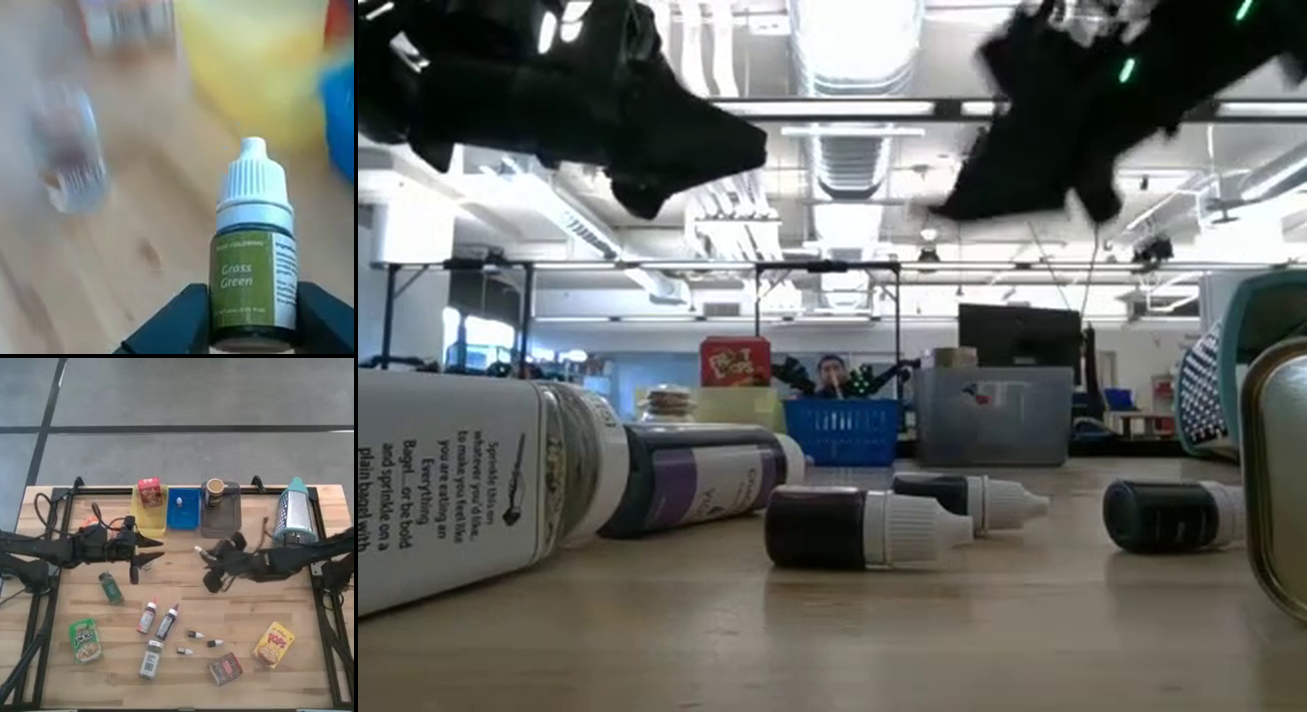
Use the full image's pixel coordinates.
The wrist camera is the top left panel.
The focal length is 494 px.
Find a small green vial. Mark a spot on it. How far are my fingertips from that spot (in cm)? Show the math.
Where the fingertips would meet: pixel (260, 309), depth ≈ 10.9 cm
Small green vial: pixel (250, 280), depth ≈ 9.4 cm
Ahead = object depth - fingertip depth = 9.4 - 10.9 = -1.5 cm
Right of the fingertips ≈ -0.3 cm
Down from the fingertips ≈ -0.8 cm
Distance = √(ahead² + right² + down²) = √((-1.5)² + (-0.3)² + (-0.8)²) = 1.7 cm
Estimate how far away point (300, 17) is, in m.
0.39
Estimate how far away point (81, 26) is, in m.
0.42
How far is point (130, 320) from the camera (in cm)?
24.8
